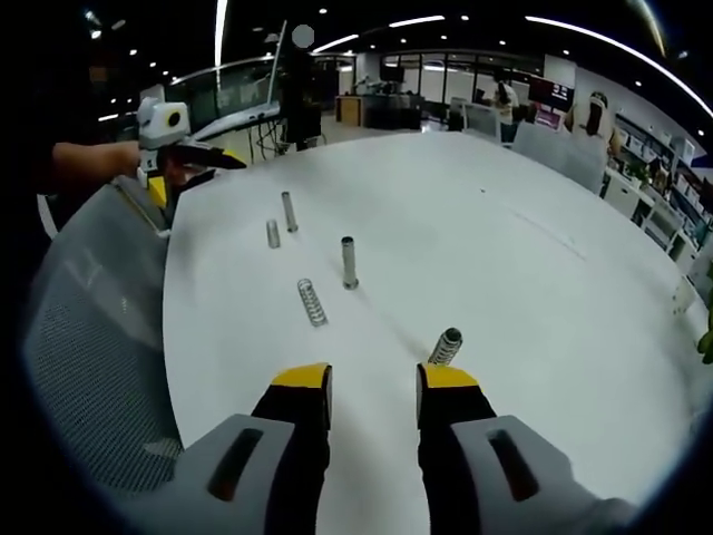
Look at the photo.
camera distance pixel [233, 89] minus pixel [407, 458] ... 350.1 cm
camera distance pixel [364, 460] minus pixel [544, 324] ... -7.6 cm
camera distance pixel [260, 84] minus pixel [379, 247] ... 353.2 cm
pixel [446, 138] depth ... 83.3 cm
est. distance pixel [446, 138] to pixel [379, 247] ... 79.2 cm
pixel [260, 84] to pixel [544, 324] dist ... 608.9 cm
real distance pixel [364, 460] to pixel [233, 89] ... 613.6 cm
